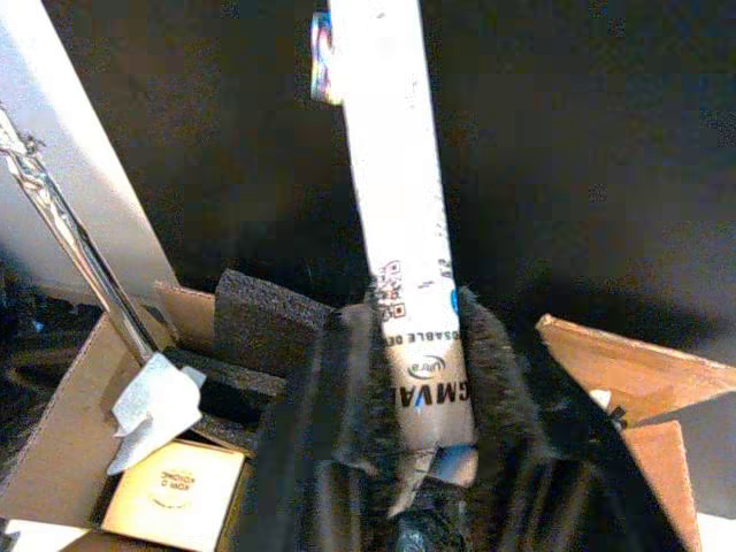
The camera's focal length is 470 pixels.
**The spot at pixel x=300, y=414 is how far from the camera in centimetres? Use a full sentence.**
The depth at the spot at pixel x=300, y=414 is 6.9 centimetres.

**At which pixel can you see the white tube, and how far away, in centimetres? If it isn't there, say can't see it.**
x=391, y=196, 9.4 centimetres

